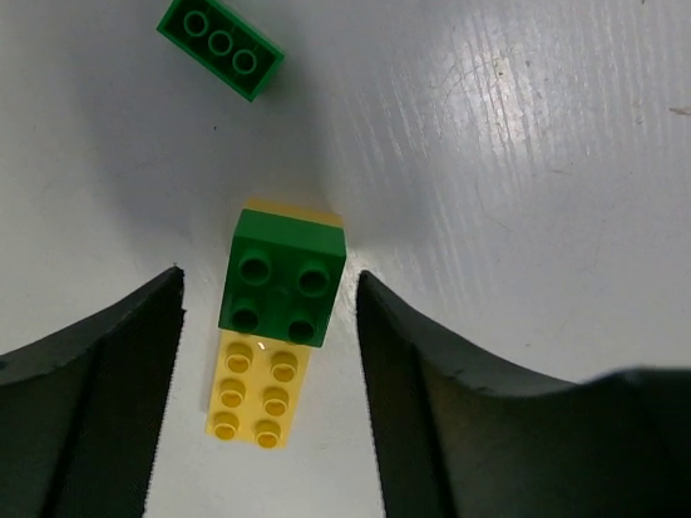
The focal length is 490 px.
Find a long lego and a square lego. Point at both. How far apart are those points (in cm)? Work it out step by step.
Long lego: at (220, 39), depth ≈ 13.5 cm
Square lego: at (282, 276), depth ≈ 13.7 cm
Offset across the image ≈ 6.8 cm
Depth offset = 13.7 - 13.5 = 0.2 cm
Straight-line distance = √(offset across the image² + depth offset²) = √(6.8² + 0.2²) = 6.8 cm
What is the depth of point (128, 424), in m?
0.099
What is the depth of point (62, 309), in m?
0.180
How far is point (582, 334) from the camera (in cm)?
17.2
